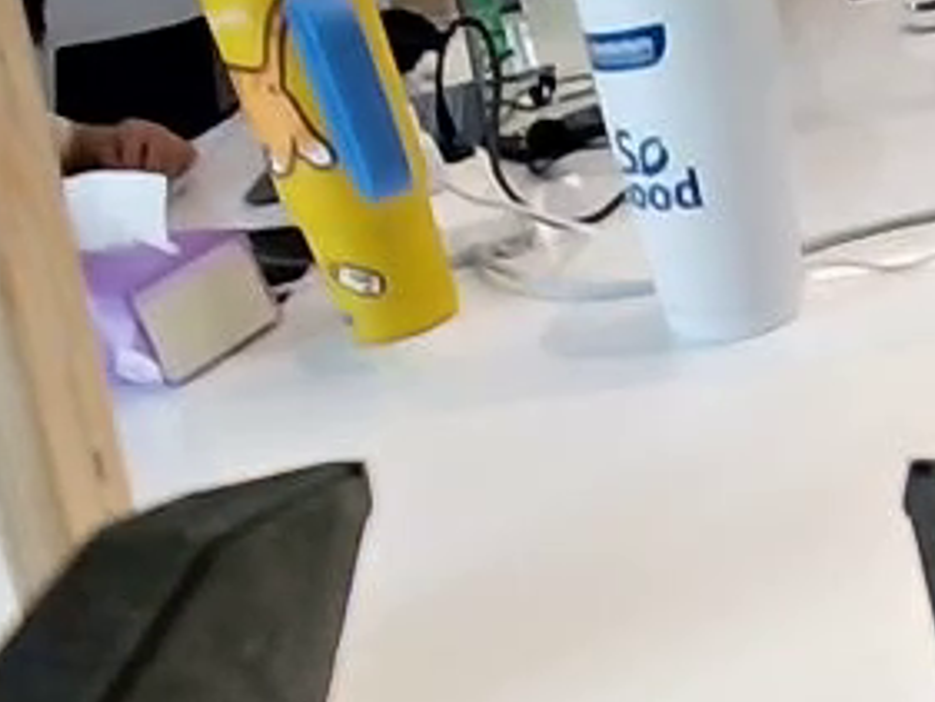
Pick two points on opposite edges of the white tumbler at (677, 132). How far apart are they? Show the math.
Physical size ~ 7.4 cm
Edges: (612, 146), (782, 112)
Apparent size = sqrt((782 - 612)**2 + (146 - 112)**2) = 173 px
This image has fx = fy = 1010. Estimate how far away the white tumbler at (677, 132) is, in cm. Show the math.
Distance from the camera = focal length * physical size / apparent size = 1010 * 7.4 / 173 = 43.2 cm
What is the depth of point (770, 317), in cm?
47.5
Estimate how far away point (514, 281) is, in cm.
61.1
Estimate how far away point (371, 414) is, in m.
0.501
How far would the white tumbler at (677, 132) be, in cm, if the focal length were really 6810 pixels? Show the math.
Distance from the camera = focal length * physical size / apparent size = 6810 * 7.4 / 173 = 291.3 cm
